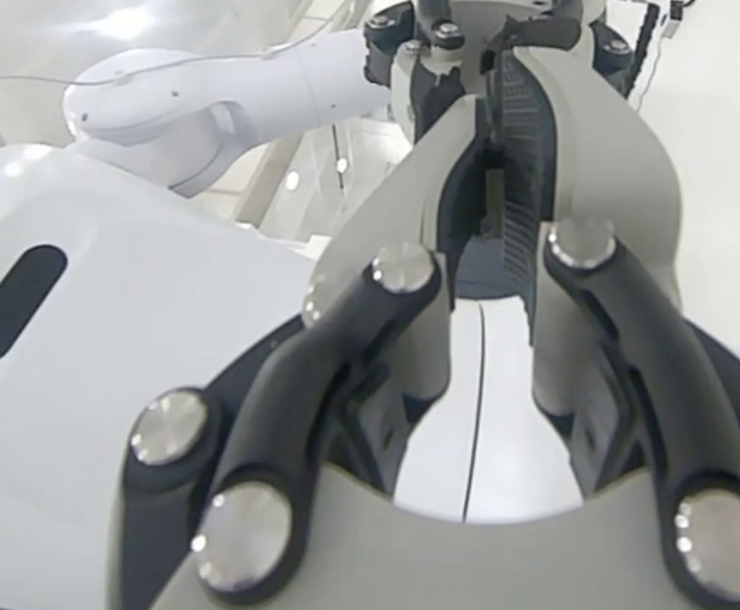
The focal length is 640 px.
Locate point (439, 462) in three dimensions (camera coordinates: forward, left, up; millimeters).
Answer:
(409, -44, -83)

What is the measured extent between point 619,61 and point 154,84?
1.422 feet

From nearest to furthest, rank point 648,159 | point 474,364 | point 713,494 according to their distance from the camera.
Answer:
point 713,494, point 648,159, point 474,364

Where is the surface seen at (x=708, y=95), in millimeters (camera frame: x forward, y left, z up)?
(2699, -1628, 963)

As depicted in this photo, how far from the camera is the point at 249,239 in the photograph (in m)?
0.49

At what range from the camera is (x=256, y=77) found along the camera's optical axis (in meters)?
0.55

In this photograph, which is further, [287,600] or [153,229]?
[153,229]

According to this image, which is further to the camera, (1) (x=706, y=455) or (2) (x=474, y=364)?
(2) (x=474, y=364)

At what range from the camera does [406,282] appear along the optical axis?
0.09 metres

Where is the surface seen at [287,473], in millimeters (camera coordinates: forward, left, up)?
(76, 7, -15)

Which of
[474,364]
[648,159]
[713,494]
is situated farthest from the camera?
[474,364]

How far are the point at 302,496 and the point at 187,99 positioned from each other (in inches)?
20.69

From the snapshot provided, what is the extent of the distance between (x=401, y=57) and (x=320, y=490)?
6.27 inches

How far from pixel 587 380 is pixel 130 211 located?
1.370 ft

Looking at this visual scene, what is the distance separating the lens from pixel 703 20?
275.9 cm

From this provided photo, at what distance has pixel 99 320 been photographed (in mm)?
415

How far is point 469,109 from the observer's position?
11.2cm

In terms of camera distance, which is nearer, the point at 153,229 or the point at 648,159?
the point at 648,159

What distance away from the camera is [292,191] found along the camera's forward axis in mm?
5760

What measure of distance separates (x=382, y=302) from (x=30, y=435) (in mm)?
344

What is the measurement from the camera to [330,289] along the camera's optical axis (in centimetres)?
9.6

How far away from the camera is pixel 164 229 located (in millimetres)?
458
